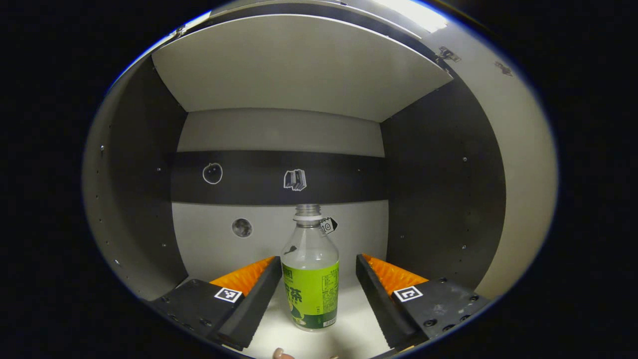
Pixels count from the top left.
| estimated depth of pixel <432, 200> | 23.9 centimetres |
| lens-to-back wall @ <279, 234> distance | 27.8 centimetres |
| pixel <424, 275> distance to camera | 21.7 centimetres |
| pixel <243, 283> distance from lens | 9.0 centimetres |
